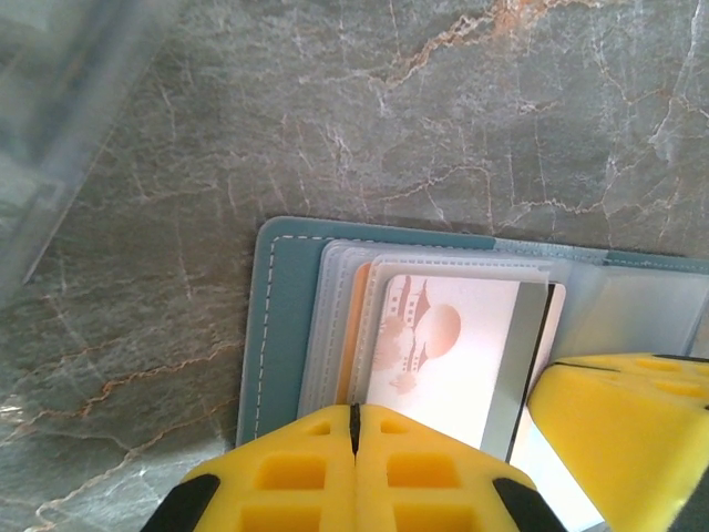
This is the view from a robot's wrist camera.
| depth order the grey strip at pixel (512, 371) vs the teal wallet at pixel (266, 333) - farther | the grey strip |
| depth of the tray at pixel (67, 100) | 7 cm |
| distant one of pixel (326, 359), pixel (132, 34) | pixel (326, 359) |
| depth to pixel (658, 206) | 13 cm |
